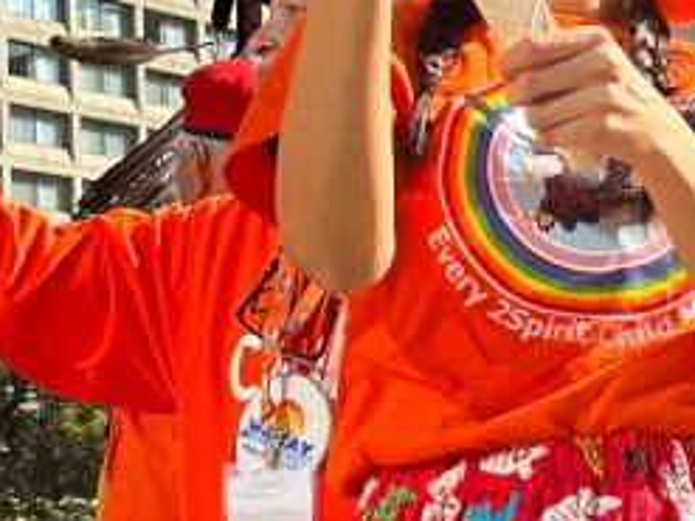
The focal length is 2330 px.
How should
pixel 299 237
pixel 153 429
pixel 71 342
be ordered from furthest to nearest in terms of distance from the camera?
pixel 153 429 > pixel 71 342 > pixel 299 237

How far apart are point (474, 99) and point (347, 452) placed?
15.6 inches

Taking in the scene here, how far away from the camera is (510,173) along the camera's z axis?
2.37 metres

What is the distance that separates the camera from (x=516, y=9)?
2.18 meters

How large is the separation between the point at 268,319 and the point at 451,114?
68 cm

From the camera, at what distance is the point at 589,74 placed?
2.05 m

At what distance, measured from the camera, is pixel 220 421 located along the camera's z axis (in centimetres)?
330

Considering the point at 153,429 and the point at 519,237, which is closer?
the point at 519,237

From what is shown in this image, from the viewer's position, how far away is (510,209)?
236 centimetres

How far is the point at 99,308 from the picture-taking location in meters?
3.38

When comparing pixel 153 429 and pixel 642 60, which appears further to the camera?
pixel 153 429

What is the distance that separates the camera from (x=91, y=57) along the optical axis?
16490mm

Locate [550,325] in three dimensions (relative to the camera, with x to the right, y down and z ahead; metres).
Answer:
(0.20, 0.06, 2.31)

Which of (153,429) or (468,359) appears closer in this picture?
(468,359)

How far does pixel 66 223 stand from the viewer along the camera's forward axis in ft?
11.1

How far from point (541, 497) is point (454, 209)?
0.32 m

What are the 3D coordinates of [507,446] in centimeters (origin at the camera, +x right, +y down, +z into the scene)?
(16, 18, 229)

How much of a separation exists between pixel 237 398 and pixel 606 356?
1.05 meters

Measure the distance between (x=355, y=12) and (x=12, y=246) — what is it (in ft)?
3.95

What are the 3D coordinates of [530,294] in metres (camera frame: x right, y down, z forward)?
(0.18, 0.03, 2.32)

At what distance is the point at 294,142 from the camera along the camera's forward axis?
2.19 metres

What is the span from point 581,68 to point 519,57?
0.06 m

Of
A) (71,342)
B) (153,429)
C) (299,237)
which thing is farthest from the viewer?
(153,429)
